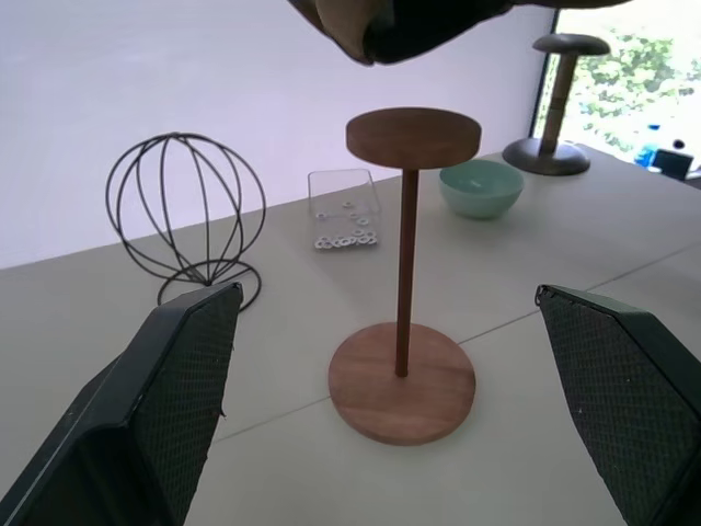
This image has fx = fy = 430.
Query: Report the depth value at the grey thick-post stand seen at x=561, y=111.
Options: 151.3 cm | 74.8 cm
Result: 74.8 cm
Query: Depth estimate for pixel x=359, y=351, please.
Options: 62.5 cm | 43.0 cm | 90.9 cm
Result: 43.0 cm
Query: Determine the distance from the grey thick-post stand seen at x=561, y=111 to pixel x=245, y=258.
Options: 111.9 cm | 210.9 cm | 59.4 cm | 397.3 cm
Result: 59.4 cm
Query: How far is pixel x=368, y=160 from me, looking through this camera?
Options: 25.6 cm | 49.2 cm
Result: 25.6 cm
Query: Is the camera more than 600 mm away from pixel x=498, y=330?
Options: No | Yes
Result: No
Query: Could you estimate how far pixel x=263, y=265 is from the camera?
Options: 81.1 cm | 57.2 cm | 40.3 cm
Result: 57.2 cm
